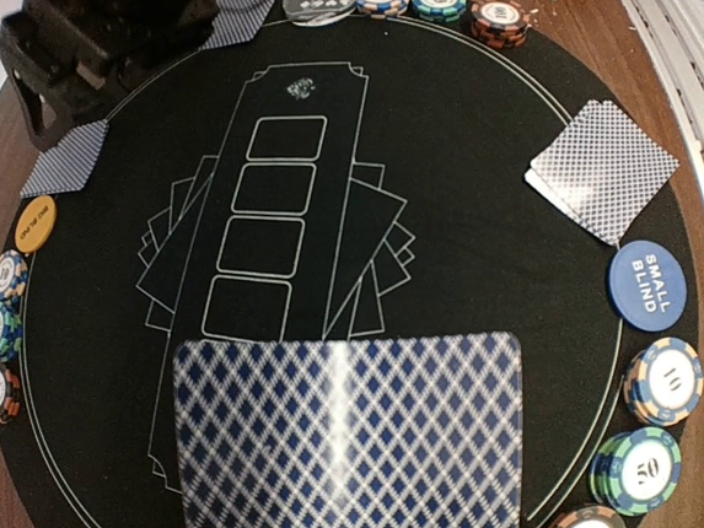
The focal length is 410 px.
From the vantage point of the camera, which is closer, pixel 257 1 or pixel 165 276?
pixel 165 276

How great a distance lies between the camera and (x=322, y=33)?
10.75 inches

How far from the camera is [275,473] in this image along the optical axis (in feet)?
0.193

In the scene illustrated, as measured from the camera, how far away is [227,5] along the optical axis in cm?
30.9

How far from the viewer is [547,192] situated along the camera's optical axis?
201mm

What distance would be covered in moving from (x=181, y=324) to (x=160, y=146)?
0.131m

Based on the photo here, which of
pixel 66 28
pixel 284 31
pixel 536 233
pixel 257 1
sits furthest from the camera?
pixel 257 1

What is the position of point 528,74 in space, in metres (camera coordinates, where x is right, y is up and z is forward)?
(0.114, 0.124, 0.232)

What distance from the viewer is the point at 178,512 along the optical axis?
0.568 feet

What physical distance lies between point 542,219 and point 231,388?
18.5 cm

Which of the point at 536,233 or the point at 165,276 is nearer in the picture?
the point at 536,233

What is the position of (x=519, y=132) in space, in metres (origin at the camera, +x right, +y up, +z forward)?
(0.096, 0.077, 0.218)

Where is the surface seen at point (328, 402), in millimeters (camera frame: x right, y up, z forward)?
(-4, -22, 63)

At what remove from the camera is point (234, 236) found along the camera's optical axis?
0.729 feet

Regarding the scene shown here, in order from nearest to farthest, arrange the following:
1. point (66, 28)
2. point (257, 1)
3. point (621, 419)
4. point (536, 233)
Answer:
point (66, 28)
point (621, 419)
point (536, 233)
point (257, 1)

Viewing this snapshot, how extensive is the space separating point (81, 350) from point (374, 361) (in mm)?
229

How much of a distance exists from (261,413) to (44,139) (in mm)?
223

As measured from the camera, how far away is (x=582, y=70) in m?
0.229

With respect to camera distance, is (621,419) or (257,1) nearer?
(621,419)

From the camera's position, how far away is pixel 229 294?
210 mm

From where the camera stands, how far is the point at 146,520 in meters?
0.173

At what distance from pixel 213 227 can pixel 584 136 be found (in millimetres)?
222
